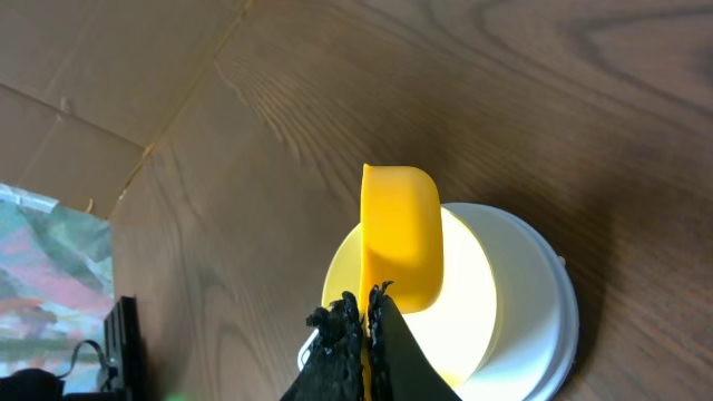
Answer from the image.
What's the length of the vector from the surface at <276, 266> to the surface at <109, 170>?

65.5 cm.

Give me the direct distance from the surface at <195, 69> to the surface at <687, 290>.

89.4 cm.

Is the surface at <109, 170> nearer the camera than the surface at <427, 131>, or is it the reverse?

The surface at <427, 131>.

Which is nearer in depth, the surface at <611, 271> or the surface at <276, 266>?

The surface at <611, 271>.

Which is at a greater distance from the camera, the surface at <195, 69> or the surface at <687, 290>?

The surface at <195, 69>.

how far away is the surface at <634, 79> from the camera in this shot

25.6 cm.

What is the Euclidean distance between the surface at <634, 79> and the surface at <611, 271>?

14.0 cm.

